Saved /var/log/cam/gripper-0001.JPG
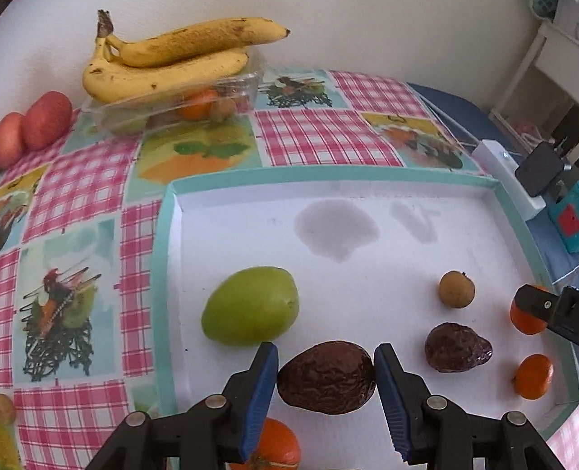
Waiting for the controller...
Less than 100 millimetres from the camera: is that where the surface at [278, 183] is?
No.

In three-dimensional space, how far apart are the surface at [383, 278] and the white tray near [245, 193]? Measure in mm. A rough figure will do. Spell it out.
One hundred eight millimetres.

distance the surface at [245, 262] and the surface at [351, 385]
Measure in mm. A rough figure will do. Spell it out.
Ninety-nine millimetres.

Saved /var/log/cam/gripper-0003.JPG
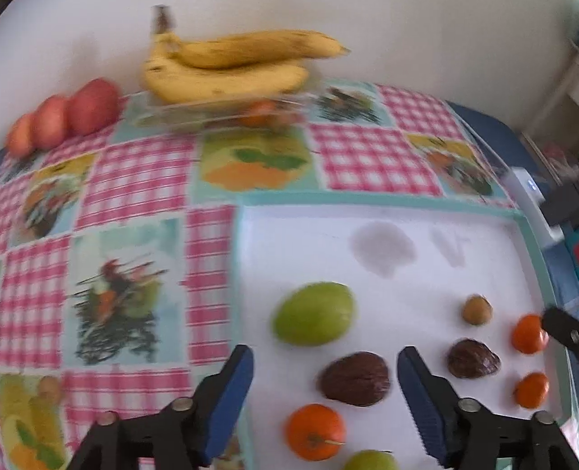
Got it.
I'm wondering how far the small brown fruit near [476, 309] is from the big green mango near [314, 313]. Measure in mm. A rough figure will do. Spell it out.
One hundred thirty millimetres.

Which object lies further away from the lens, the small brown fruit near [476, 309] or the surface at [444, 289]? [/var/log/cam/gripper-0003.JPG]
The surface at [444, 289].

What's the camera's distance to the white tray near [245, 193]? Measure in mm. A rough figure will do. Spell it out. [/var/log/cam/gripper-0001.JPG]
One hundred eighty-eight millimetres.

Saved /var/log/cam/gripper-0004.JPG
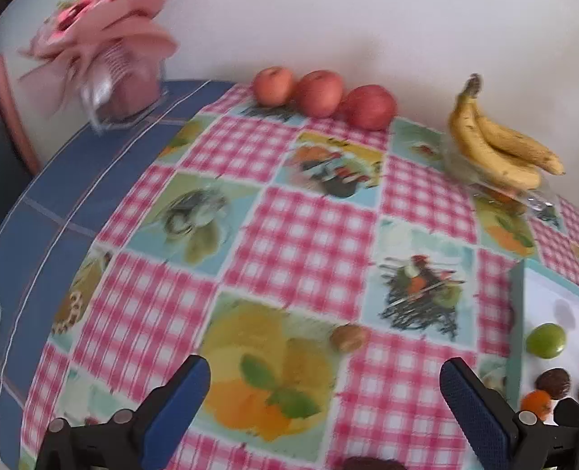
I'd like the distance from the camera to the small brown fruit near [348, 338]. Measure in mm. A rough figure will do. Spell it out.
One hundred eighty-nine millimetres.

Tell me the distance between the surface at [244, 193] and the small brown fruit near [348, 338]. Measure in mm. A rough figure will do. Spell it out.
One hundred eighty-four millimetres.

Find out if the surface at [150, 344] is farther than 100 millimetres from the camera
Yes.

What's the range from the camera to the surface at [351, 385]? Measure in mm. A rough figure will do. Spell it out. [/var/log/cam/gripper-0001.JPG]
Ninety-seven millimetres.

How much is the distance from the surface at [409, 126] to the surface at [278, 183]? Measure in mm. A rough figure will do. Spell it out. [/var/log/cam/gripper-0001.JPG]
Two hundred seventeen millimetres.

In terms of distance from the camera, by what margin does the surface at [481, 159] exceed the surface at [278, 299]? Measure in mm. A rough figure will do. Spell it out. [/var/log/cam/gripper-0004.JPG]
Forty-four millimetres.

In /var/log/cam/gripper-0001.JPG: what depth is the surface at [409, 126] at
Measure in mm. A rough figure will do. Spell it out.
Three hundred three millimetres.

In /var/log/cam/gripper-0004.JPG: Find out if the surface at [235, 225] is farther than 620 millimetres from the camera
No.

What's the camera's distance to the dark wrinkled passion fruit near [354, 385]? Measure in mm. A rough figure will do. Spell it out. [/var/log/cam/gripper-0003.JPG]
One hundred thirty-seven millimetres.

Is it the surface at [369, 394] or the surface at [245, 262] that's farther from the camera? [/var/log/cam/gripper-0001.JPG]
The surface at [245, 262].

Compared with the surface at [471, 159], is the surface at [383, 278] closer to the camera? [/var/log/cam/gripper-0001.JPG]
Yes.

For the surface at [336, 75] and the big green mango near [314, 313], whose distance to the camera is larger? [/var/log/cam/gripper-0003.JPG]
The surface at [336, 75].

